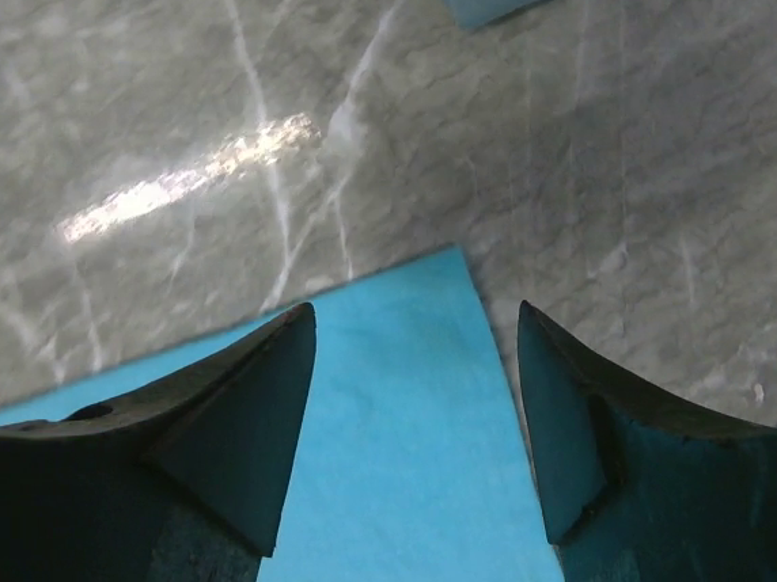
Query: Say whether the cloth @ (x=412, y=490) is less than 1.8 in from the pincer tips. Write 1 for yes and 0 for no.
Result: 0
